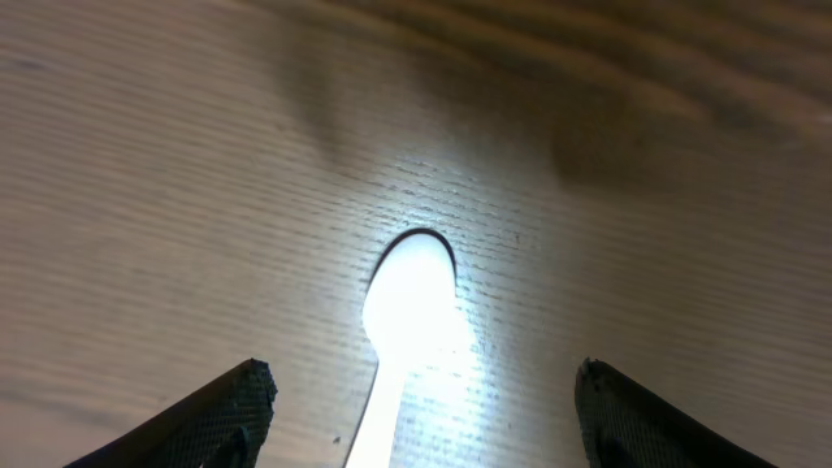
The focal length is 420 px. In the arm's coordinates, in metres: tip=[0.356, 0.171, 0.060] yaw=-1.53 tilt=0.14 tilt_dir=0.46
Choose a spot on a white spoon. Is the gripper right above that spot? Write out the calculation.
White spoon: pixel (411, 293)
Going straight down, the gripper lands at: (427, 268)
Error right in the image ≈ -0.006 m
Error up in the image ≈ -0.011 m
Image right, in the arm's axes = (cos(yaw), sin(yaw)) = (cos(-1.53), sin(-1.53)) = (0.041, -0.999)
Image up, in the arm's axes = (-sin(yaw), cos(yaw)) = (0.999, 0.041)
Move = error right * image right + error up * image up = -0.006 * (0.041, -0.999) + (-0.011) * (0.999, 0.041) = (-0.011, 0.006) m
Goal = tip + move = (0.356, 0.171) + (-0.011, 0.006) = (0.345, 0.177) m
Distance to move = sqrt((-0.011)^2 + 0.006^2) = 0.013 m
Lined up (within 0.02 m)? 0.013 < 0.02, so yes
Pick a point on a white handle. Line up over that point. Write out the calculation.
White handle: pixel (377, 440)
Going straight down, the gripper lands at: (427, 268)
Error right in the image ≈ -0.023 m
Error up in the image ≈ -0.088 m
Image right, in the arm's axes = (cos(yaw), sin(yaw)) = (cos(-1.53), sin(-1.53)) = (0.041, -0.999)
Image up, in the arm's axes = (-sin(yaw), cos(yaw)) = (0.999, 0.041)
Move = error right * image right + error up * image up = -0.023 * (0.041, -0.999) + (-0.088) * (0.999, 0.041) = (-0.089, 0.019) m
Goal = tip + move = (0.356, 0.171) + (-0.089, 0.019) = (0.267, 0.190) m
Distance to move = sqrt((-0.089)^2 + 0.019^2) = 0.091 m
Lined up already (within 0.02 m)? 0.091 >= 0.02, so no
